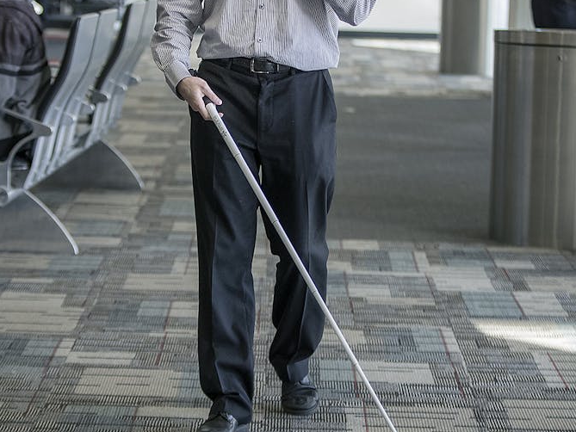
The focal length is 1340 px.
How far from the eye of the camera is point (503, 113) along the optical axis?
5868 millimetres

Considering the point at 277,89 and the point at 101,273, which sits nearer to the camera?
the point at 277,89

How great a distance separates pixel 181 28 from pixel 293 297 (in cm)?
75

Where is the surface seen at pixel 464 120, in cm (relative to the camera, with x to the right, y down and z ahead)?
(135, -74, 1032)

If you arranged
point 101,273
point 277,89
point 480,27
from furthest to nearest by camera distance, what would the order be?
point 480,27, point 101,273, point 277,89

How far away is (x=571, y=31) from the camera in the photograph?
18.6ft

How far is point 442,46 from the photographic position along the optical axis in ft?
46.6

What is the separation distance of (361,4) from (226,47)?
35 cm

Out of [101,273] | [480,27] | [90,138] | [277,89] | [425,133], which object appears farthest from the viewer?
[480,27]

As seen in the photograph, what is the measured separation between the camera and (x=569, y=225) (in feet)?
18.9

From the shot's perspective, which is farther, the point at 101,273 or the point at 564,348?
the point at 101,273

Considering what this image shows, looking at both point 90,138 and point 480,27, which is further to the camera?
point 480,27

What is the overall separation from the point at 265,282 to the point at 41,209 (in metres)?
1.06

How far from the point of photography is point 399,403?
151 inches

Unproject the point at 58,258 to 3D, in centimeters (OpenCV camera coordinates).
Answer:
(-93, 17, 543)

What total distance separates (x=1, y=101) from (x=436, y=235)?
2014 mm

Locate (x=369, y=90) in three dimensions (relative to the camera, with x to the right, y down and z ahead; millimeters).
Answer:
(741, -1136, 12188)

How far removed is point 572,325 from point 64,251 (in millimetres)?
2100

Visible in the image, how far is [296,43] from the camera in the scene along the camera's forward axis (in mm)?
3291

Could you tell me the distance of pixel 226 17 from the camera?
3296mm

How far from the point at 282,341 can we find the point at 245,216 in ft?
1.32

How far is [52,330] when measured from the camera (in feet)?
14.6

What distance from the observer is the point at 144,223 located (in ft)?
20.2
